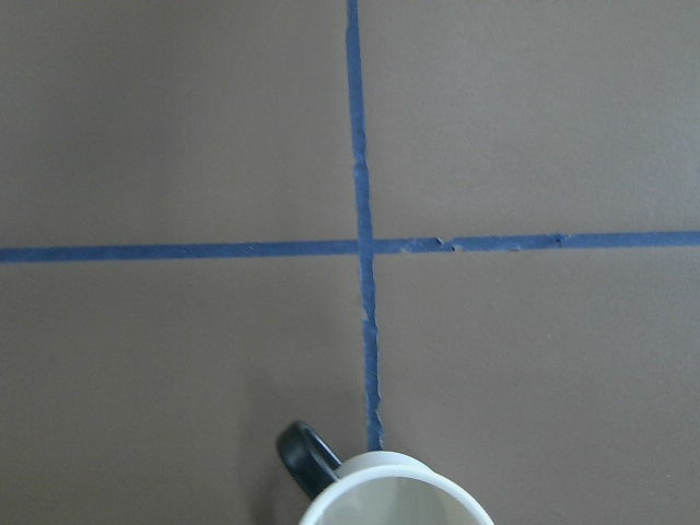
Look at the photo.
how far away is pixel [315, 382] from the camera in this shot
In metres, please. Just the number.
0.317
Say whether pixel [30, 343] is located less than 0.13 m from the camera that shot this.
no
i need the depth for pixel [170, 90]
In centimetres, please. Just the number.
35.8
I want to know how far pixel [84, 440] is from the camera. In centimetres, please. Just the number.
31.0
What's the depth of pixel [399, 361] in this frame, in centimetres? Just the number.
32.0
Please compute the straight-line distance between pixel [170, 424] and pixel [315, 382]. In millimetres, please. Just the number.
93
